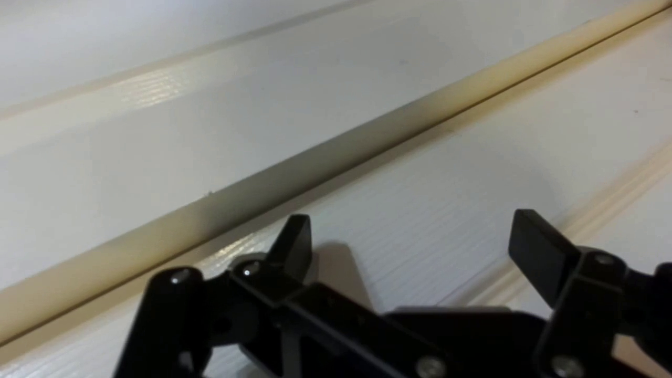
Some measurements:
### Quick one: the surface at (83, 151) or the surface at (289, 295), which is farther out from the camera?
surface at (83, 151)

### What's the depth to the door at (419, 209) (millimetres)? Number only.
181

